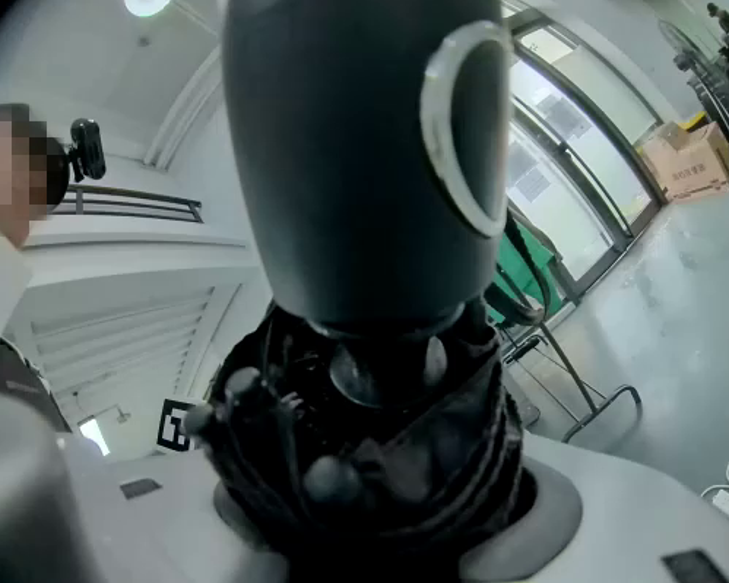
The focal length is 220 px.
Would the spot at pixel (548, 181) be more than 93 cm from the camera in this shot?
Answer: yes
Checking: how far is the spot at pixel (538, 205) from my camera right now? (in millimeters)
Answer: 1599 mm
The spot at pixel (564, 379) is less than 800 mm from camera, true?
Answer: no
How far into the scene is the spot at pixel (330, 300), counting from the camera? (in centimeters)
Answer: 7.3 cm
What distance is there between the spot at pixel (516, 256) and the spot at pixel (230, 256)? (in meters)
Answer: 2.275 m
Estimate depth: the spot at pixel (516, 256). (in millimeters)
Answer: 783 mm
